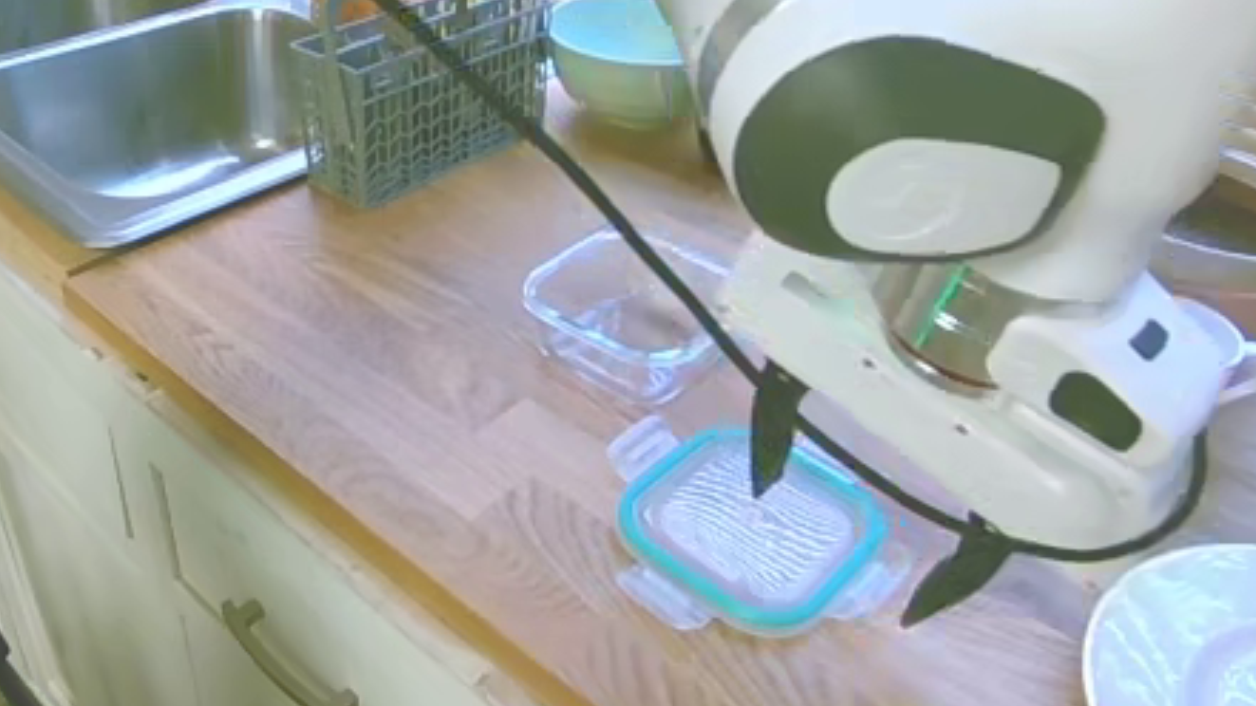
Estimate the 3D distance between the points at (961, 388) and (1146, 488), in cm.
6.8
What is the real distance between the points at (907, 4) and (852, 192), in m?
0.06
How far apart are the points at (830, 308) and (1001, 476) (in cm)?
9.2
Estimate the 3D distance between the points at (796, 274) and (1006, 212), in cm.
15.7
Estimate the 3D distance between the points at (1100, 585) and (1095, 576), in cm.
0.4
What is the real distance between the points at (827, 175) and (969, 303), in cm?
10.8
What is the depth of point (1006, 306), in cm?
38.3
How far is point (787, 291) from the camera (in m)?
0.49
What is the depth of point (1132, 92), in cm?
32.4
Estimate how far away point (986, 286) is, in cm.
38.3
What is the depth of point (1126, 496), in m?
0.39
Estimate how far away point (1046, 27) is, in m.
0.32
